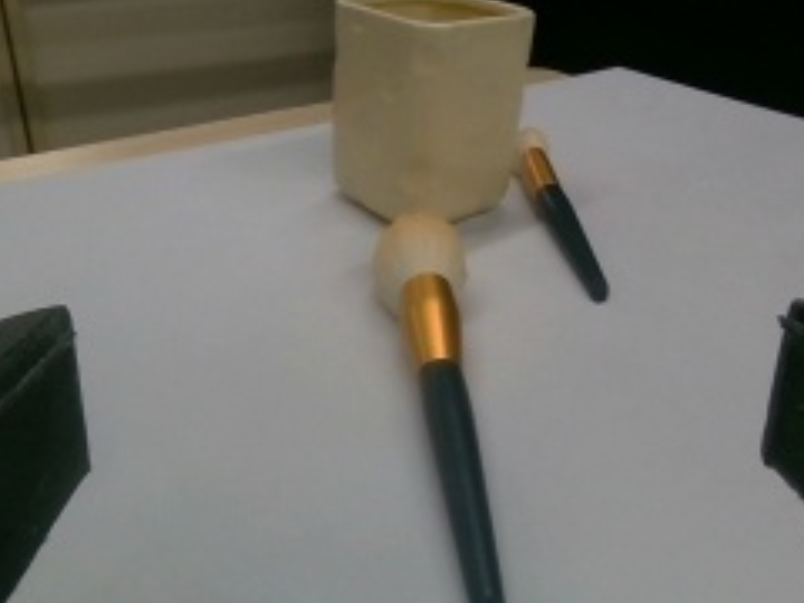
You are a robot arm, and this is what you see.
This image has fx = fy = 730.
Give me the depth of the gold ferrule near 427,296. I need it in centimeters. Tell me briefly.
The distance between the lens and the gold ferrule near 427,296 is 28.3 cm.
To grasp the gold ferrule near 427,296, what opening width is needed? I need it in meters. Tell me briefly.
The gold ferrule near 427,296 measures 0.020 m across.
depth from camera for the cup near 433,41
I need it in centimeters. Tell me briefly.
Seen from the camera, the cup near 433,41 lies at a depth of 33.1 cm.
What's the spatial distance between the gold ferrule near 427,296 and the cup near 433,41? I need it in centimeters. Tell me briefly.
From the gold ferrule near 427,296 to the cup near 433,41 it is 12.5 cm.
